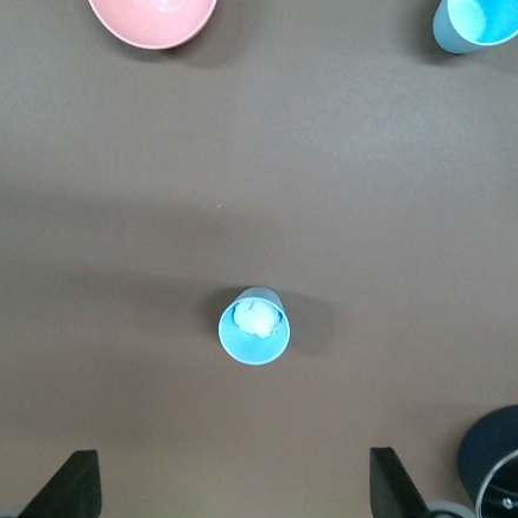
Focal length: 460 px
Find: distance between gripper tips and the cup near (x=254, y=327). Give it in centimeters.
Answer: 38.7
